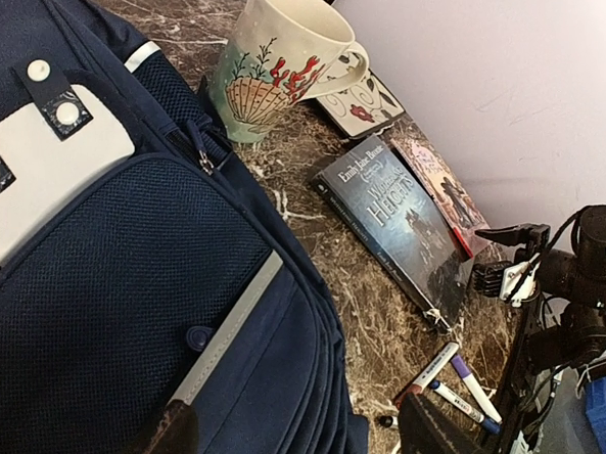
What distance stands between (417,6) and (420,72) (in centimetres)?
13.5

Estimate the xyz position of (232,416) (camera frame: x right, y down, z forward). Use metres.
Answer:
(-0.033, 0.092, 0.150)

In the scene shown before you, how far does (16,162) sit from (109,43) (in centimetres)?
12.8

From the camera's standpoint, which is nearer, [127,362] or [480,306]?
[127,362]

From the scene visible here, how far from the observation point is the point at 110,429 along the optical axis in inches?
4.70

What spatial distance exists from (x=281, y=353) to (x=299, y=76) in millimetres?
202

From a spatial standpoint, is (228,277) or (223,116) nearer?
(228,277)

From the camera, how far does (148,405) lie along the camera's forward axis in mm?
135

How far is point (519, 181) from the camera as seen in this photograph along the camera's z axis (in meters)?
0.574

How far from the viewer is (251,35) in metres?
0.236

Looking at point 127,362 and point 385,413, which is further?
point 385,413

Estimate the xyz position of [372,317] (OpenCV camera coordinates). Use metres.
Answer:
(0.065, 0.084, 0.316)

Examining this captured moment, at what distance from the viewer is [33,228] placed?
0.139m

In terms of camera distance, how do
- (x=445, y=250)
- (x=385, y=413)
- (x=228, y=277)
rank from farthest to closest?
(x=445, y=250), (x=385, y=413), (x=228, y=277)

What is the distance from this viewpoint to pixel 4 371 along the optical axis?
101 mm

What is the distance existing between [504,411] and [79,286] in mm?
479

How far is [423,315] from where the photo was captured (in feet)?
1.169

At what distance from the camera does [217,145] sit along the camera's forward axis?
9.82 inches

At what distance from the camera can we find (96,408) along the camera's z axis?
0.396 feet

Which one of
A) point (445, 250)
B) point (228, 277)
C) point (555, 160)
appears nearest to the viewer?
point (228, 277)

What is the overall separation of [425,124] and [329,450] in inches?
24.80

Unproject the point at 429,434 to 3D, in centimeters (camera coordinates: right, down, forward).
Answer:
(3.0, 4.8, 6.8)

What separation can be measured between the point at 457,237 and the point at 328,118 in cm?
23.0
